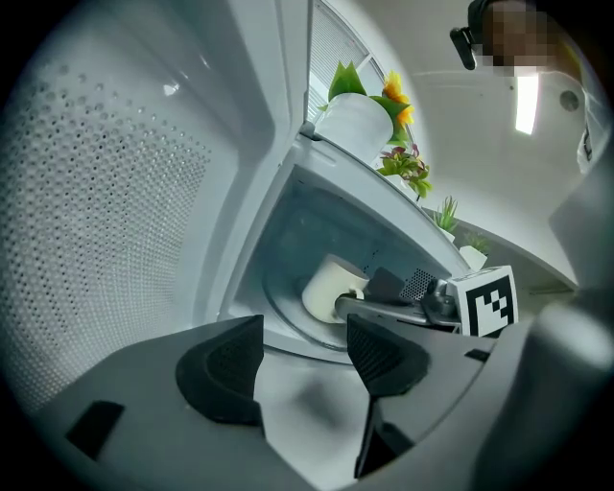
Tell me the distance between the camera and the point at x=294, y=275. No need to be exact. Close to 34 centimeters.
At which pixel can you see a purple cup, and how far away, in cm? The camera can't see the purple cup from here.
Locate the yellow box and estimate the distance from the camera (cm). I'd need a view that shows the yellow box, and this one doesn't.
How much distance separates the camera from the cup? No need to be exact. Around 21 centimeters.
